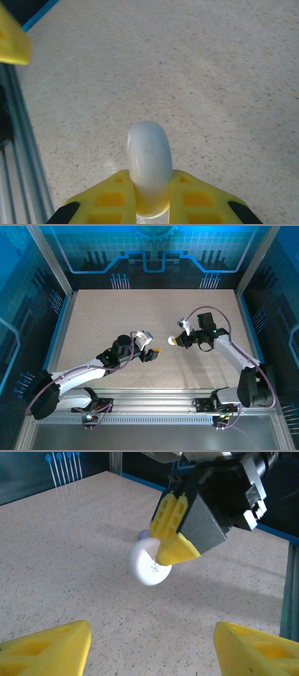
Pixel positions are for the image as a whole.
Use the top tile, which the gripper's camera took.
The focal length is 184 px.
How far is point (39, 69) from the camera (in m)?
0.456
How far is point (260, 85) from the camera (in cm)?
23.4
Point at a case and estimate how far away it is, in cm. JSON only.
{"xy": [149, 158], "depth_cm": 7.8}
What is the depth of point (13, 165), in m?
0.363
